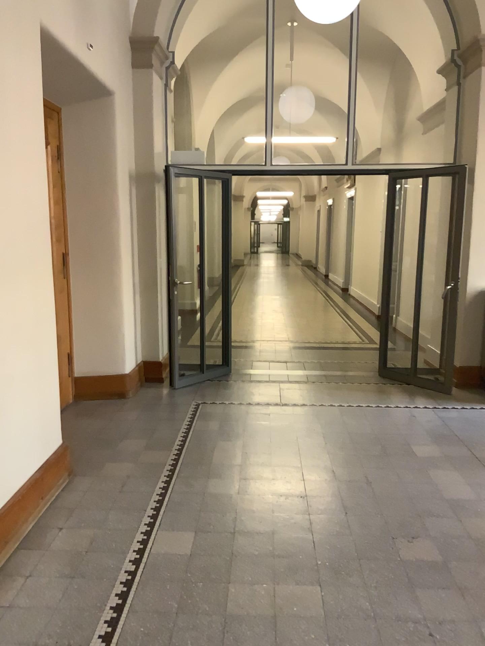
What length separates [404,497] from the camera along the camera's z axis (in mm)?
3115

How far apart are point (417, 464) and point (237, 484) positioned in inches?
47.9

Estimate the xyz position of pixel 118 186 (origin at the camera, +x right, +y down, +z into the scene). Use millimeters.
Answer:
(-1093, -1152, 4797)

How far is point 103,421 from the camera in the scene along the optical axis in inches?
169

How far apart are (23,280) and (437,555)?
8.08 feet

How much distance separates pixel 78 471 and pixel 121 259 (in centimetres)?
210

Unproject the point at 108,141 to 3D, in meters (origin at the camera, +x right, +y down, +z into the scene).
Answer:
(-1.13, -1.49, 4.59)

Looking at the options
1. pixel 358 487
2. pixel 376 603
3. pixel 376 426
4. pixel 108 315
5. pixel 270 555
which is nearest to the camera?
pixel 376 603

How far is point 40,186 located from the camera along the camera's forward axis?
111 inches

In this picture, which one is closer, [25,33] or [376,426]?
[25,33]

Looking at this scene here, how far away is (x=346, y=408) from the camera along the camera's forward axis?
4.60m

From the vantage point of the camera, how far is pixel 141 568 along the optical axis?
2.46m

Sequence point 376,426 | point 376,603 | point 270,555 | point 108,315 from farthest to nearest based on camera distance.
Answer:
point 108,315
point 376,426
point 270,555
point 376,603

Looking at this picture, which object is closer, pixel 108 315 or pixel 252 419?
pixel 252 419

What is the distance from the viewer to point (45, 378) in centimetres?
296

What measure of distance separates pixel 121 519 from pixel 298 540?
3.06 feet

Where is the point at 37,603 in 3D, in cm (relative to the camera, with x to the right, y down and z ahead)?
(-84, 118, 222)

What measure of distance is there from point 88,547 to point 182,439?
139 cm

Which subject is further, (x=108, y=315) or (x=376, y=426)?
(x=108, y=315)

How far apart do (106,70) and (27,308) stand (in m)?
2.45

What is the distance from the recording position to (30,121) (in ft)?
8.94

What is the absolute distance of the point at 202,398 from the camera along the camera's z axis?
4836 millimetres

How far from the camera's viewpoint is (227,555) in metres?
2.56
